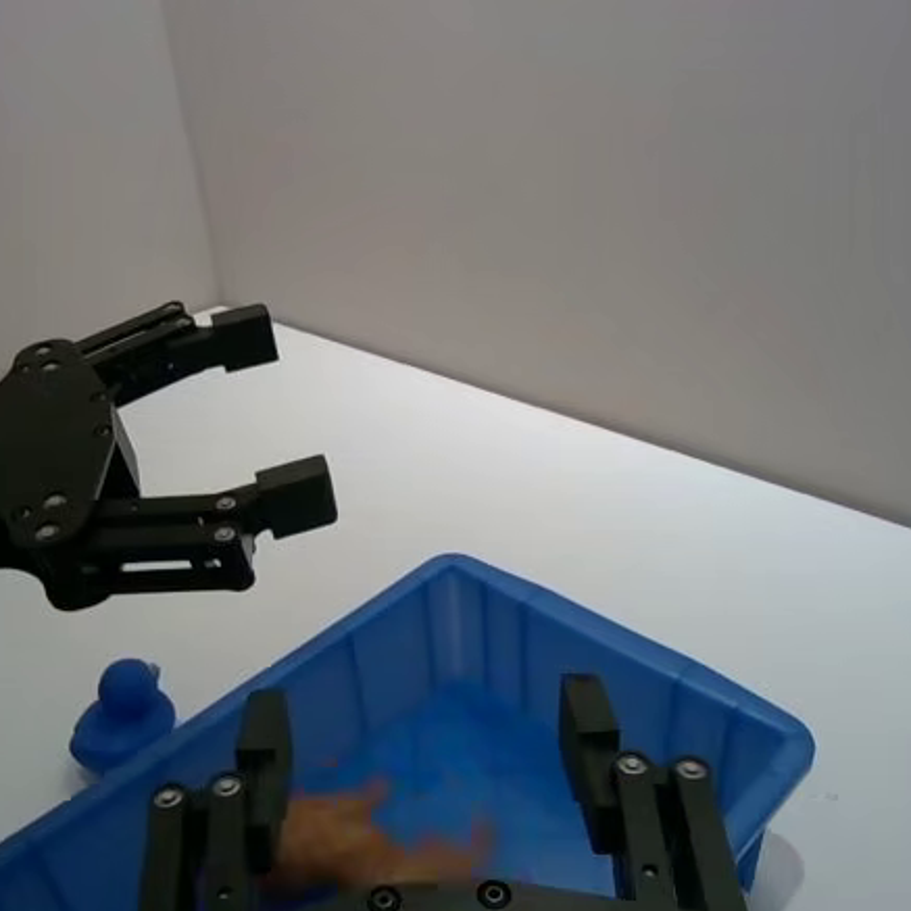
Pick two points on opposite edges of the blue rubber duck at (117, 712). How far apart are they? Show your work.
Real size ≈ 4.8 cm
Edges: (69, 744), (160, 685)
Size in pixels = √((160 − 69)² + (744 − 685)²) = 108 px
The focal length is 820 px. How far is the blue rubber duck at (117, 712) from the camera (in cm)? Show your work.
Distance = focal length × real size ÷ size in pixels = 820 × 4.8 ÷ 108 = 36.4 cm
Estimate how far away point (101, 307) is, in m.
0.87
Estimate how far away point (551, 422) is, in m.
0.64
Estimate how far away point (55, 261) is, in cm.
82.4
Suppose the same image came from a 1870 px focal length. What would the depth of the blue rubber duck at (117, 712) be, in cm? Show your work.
Distance = focal length × real size ÷ size in pixels = 1870 × 4.8 ÷ 108 = 83.1 cm
